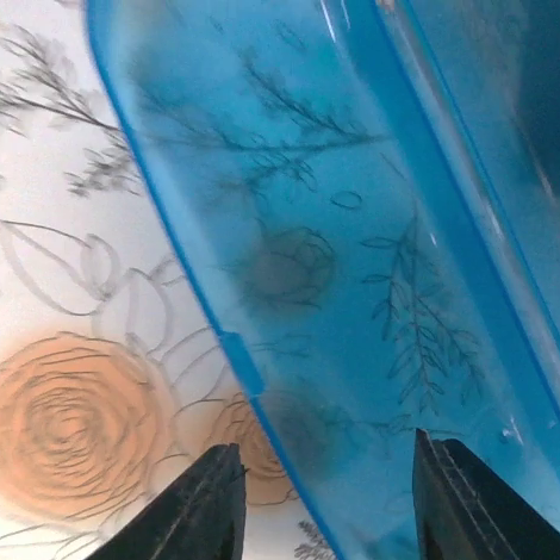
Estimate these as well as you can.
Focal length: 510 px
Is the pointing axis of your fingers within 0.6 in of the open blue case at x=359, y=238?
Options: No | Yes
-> No
